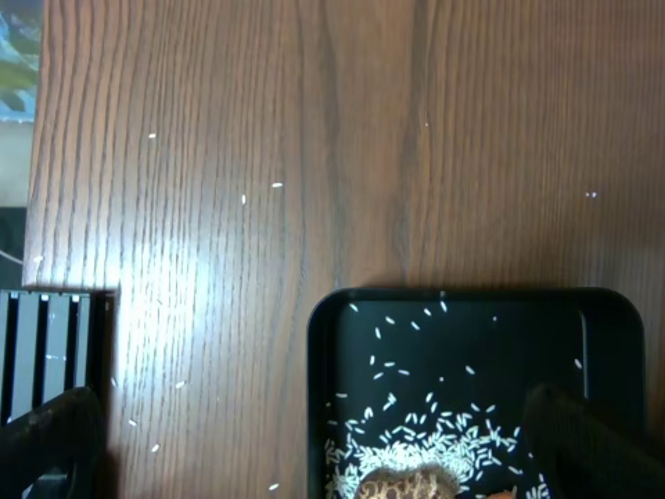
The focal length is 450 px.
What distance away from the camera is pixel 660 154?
0.300 meters

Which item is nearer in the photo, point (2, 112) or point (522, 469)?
point (522, 469)

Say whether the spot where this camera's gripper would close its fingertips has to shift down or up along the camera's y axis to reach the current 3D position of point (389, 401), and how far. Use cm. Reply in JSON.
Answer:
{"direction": "down", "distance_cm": 6.3}

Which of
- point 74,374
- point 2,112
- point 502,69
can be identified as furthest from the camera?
point 2,112

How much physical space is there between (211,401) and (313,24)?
26.0 centimetres

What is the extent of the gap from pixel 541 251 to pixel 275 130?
7.53 inches

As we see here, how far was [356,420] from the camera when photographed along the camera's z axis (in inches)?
11.32

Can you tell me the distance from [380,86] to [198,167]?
0.132 meters

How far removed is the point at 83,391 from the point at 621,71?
13.92 inches

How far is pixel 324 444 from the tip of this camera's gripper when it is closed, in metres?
0.211

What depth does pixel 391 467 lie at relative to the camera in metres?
0.286

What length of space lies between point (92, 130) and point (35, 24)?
549 mm

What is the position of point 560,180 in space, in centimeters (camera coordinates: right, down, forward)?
(14.8, -4.5, 29.9)

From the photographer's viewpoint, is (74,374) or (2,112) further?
(2,112)

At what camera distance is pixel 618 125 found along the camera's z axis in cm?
30.1

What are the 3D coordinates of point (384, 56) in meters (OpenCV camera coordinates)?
(0.034, -0.129, 0.301)

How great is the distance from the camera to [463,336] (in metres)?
0.291

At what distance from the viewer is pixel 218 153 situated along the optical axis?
0.298m

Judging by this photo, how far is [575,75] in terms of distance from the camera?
30.2 cm

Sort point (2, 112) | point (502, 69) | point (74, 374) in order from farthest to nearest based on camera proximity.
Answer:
1. point (2, 112)
2. point (502, 69)
3. point (74, 374)

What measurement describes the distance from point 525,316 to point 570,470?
0.737 ft

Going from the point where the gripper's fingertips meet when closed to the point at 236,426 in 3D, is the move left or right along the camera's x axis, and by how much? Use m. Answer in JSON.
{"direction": "left", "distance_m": 0.058}

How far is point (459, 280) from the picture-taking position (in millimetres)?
296

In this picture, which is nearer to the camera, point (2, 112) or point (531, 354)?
point (531, 354)

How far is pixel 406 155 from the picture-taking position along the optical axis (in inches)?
11.76

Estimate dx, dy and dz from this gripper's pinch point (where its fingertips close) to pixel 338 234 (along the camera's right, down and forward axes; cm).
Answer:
(0.9, -4.3, 20.1)

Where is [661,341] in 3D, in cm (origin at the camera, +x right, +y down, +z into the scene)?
(21.1, 5.9, 29.5)
